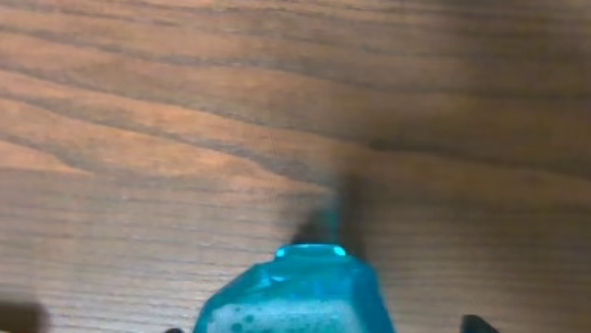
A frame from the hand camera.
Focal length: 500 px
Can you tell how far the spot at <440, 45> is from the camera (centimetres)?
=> 21.0cm
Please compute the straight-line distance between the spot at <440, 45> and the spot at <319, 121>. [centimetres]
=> 6.1cm
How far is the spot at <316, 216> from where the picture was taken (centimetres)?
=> 20.0cm
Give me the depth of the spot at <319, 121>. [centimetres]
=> 20.5cm
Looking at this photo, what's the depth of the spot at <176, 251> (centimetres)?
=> 20.0cm
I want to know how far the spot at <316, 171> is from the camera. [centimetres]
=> 20.2cm
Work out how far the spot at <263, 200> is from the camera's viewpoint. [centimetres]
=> 20.2cm
